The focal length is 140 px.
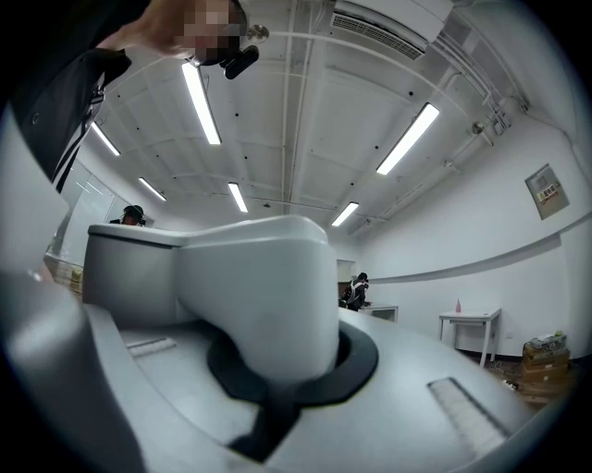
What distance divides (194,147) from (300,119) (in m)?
2.65

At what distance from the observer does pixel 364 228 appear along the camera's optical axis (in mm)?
4119

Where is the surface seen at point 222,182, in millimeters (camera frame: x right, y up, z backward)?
(-2261, 1494, -3636)

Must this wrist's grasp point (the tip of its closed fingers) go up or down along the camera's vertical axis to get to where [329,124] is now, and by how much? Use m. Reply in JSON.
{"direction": "up", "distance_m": 1.701}

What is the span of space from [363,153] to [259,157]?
2051mm

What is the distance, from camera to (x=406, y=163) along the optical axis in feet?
6.35

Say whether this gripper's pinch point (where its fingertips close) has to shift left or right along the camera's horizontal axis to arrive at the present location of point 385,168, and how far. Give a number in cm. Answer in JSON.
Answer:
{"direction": "right", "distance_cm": 119.6}

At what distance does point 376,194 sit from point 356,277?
9.693 ft

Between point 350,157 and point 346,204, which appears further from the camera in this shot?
point 346,204

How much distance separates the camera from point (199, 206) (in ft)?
14.15

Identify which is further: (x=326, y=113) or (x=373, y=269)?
(x=373, y=269)

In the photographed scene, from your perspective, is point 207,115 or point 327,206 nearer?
point 207,115

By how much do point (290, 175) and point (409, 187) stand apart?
8.088ft

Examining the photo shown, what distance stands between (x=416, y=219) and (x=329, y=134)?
7.859ft

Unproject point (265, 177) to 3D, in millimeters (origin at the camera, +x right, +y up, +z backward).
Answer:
(-835, 1374, -3248)

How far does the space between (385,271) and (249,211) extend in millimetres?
4453

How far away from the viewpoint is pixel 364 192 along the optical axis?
2.93 m

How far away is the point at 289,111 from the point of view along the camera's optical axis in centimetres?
166.2

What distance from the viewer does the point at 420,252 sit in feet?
7.32

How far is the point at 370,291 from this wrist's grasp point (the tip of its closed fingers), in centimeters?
454.5

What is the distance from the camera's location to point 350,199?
3219 millimetres

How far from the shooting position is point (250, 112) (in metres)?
1.74

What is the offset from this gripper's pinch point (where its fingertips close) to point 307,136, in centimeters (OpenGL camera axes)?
(12.8, 157.1, -180.7)

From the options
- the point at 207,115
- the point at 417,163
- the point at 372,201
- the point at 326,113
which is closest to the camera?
the point at 207,115

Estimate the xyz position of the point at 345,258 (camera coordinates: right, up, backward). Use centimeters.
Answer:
(155.6, -84.6, -457.5)

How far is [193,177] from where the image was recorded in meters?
3.52

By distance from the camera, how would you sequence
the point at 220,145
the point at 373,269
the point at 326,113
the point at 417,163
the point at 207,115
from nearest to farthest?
the point at 207,115
the point at 326,113
the point at 417,163
the point at 220,145
the point at 373,269
